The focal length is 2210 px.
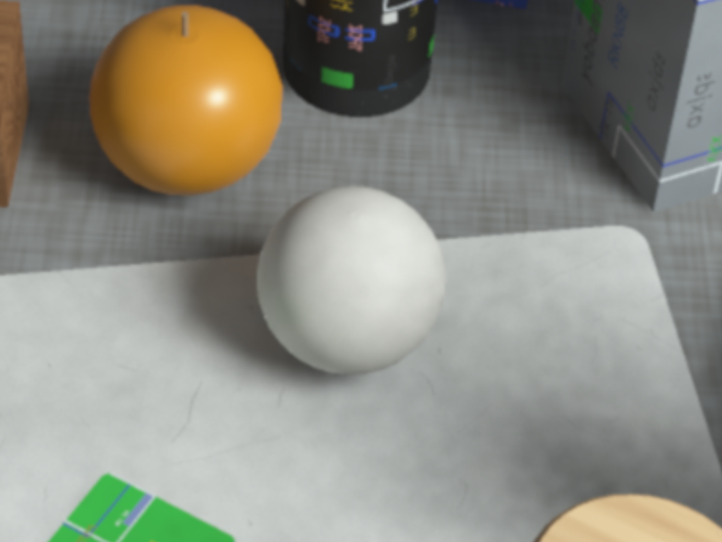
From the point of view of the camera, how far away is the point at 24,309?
81.2 cm

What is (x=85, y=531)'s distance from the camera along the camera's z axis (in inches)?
29.39

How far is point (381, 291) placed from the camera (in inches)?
29.64

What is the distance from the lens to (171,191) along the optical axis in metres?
0.833

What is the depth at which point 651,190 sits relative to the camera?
2.808ft

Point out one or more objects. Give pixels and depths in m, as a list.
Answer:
- ball (351, 280): 0.751 m

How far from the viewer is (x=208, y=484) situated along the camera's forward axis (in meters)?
0.763

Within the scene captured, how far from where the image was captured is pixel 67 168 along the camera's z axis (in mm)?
862
